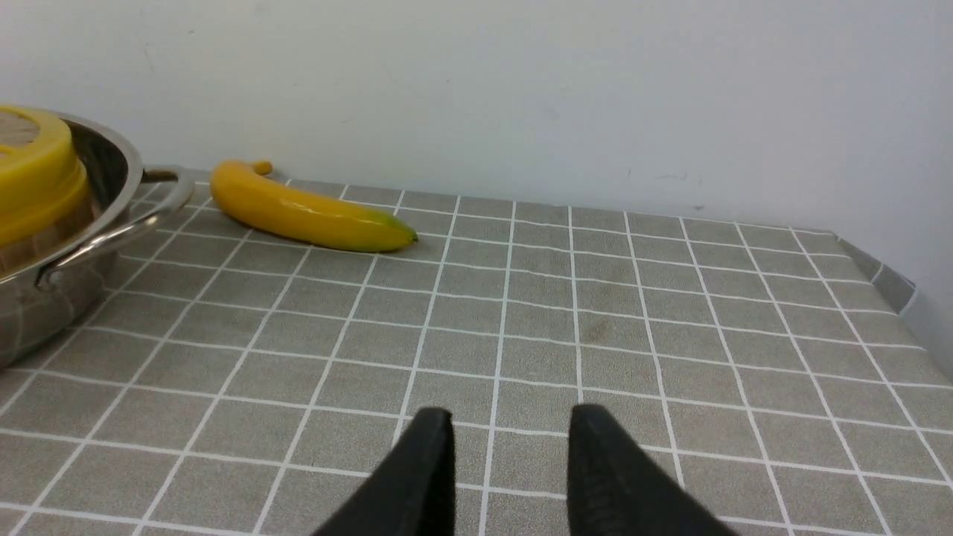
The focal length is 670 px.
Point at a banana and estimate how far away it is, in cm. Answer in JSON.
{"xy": [313, 218], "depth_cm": 48.8}
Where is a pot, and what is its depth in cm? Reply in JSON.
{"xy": [51, 289], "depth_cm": 34.9}
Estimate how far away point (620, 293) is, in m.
0.479
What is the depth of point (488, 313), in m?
0.447
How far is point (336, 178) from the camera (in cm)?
60.5
